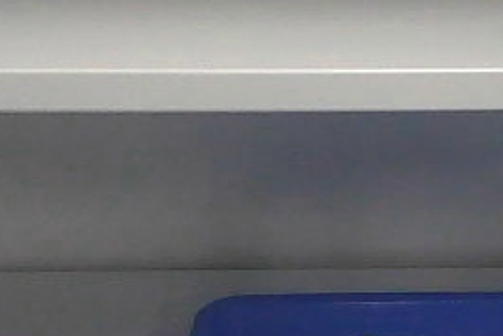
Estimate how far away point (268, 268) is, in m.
0.849
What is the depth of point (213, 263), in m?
0.854
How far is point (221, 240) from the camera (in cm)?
85.2
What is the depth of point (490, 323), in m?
0.733
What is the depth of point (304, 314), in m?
0.731
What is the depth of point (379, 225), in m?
0.852
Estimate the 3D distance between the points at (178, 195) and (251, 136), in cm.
8.7
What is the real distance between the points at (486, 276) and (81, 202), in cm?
36.9
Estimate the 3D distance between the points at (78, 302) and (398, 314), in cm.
27.4
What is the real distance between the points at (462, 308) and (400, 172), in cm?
15.9
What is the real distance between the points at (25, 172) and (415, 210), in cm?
34.8
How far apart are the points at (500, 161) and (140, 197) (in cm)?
32.2
